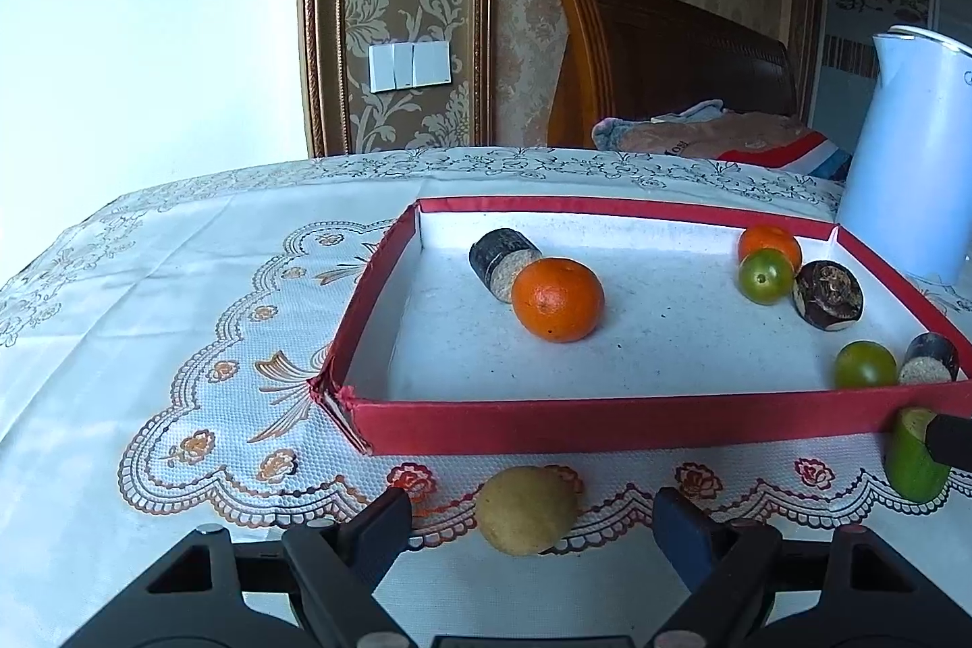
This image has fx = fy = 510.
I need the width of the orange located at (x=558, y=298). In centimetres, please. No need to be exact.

4 centimetres wide.

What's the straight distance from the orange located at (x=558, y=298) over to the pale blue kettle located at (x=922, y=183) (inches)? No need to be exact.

Just about 15 inches.

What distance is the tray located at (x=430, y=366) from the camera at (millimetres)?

Close to 227 millimetres.

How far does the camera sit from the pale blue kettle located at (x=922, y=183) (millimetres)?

Somewhere near 327 millimetres.

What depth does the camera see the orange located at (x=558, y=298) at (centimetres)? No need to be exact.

Looks like 23 centimetres.

